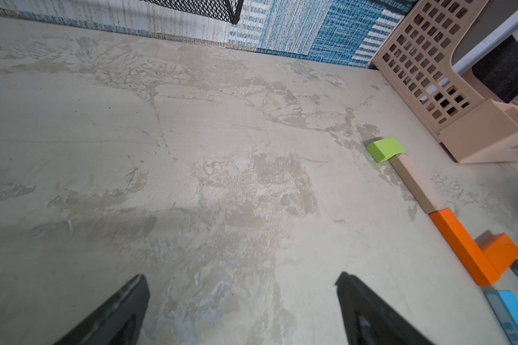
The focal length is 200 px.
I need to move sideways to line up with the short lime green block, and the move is 8.2 inches right.
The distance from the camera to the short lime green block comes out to 12.2 inches.
